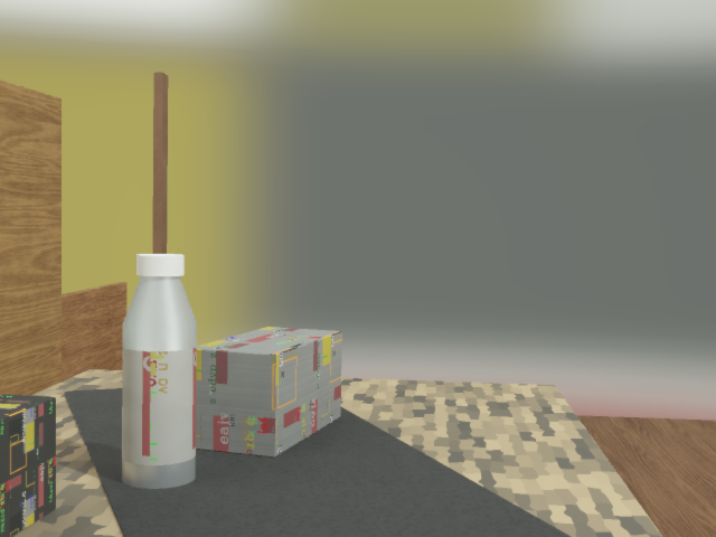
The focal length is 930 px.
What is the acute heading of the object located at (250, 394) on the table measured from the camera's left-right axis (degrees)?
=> 72 degrees
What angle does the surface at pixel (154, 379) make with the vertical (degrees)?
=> 0 degrees
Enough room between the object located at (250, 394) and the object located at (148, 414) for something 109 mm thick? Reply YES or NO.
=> NO
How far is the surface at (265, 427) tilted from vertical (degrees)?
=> 0 degrees
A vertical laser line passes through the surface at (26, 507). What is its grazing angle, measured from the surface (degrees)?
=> 0 degrees
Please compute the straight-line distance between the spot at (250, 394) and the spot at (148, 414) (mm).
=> 101 mm
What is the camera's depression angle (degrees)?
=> 3 degrees
